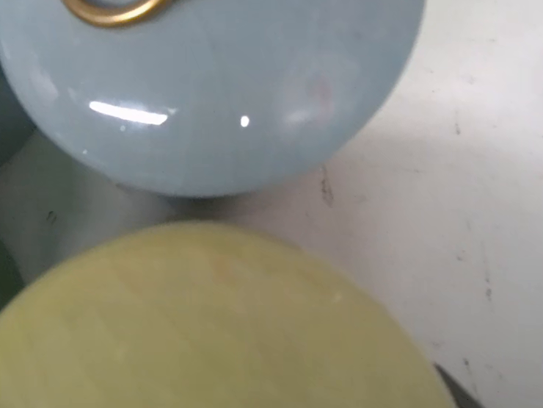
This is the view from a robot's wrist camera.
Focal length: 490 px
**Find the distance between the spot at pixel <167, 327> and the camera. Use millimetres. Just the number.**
68

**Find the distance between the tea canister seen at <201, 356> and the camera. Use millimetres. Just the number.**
68

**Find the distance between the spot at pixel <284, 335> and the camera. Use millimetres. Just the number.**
71

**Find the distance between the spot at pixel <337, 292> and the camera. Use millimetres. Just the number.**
76

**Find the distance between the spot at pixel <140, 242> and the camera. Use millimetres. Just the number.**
73

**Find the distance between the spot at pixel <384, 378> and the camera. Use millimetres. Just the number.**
73

